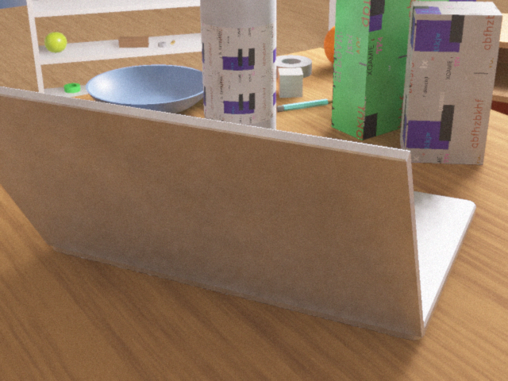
Camera-to-point (300,8) range? I need it in inches. A rough figure will do.
about 204 inches
How far is the laptop near (234,208) from where the picture was taken? I need it in inches. A rough figure will do.
about 21 inches
Find which of the box near (449,80) and point (5,98) lies farther from the camera.
the box near (449,80)
How far away from the viewer does the pencil near (303,105) sit? I need it in inches. A rough figure will do.
about 42 inches
If I'm looking through this camera, how far away is the bowl near (149,87)? I need it in inches. A rough figure will do.
about 45 inches
I'm trying to tell which is farther from the camera, point (93,186) or point (481,23).
point (481,23)
